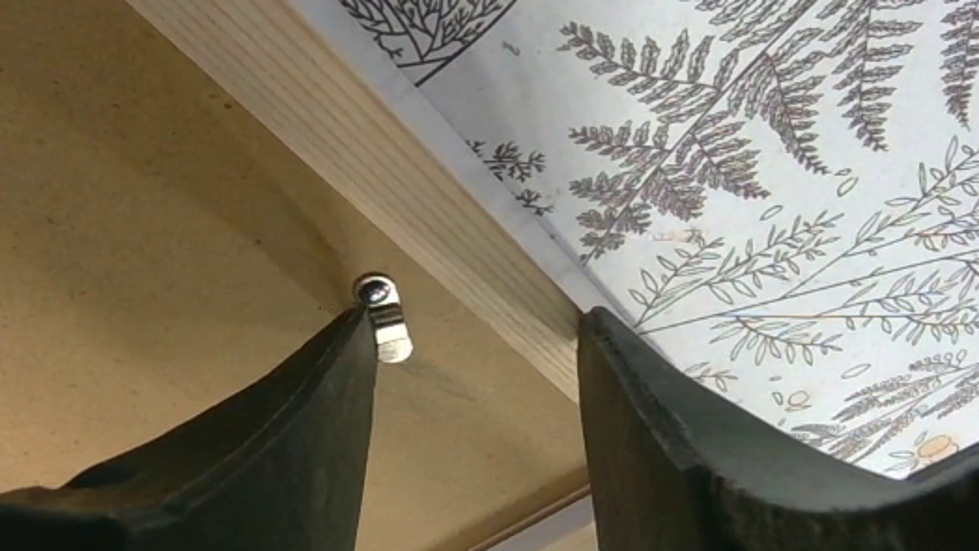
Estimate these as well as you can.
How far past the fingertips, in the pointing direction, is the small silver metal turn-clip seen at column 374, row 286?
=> 6 mm
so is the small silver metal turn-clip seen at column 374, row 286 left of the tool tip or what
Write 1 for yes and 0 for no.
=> 1
